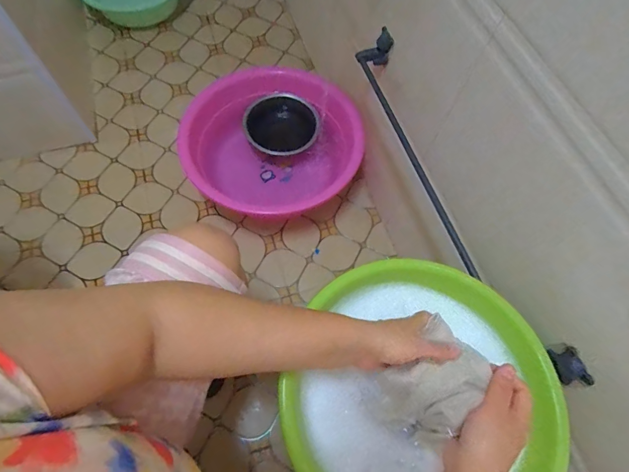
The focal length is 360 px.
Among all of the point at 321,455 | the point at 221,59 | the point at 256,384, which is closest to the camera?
the point at 321,455

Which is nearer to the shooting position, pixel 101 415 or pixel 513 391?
pixel 101 415

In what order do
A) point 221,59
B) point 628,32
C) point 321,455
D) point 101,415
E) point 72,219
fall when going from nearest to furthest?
1. point 101,415
2. point 628,32
3. point 321,455
4. point 72,219
5. point 221,59

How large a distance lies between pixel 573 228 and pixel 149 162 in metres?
0.987

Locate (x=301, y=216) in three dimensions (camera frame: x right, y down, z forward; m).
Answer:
(-0.036, -0.054, 0.986)

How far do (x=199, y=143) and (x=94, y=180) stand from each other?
1.074 feet

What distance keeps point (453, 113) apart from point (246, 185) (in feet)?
1.890

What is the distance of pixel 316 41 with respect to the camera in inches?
45.20

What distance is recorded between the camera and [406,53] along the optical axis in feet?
2.268

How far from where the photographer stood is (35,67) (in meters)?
0.824

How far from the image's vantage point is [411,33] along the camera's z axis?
0.664m

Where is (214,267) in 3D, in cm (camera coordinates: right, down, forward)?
(-11.7, 3.7, 41.8)

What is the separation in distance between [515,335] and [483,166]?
24.7 centimetres

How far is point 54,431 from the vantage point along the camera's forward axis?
0.235 meters

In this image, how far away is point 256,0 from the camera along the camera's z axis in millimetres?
1262

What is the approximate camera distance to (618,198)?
15.49 inches

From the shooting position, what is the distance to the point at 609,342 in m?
0.452

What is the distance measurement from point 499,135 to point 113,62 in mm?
1175

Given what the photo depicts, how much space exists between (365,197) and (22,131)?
941 millimetres

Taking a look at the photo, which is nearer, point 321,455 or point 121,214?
point 321,455

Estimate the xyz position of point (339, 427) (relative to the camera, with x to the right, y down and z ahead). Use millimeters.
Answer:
(31, 244, 464)

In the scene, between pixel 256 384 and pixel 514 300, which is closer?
pixel 514 300

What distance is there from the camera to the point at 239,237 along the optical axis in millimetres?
951
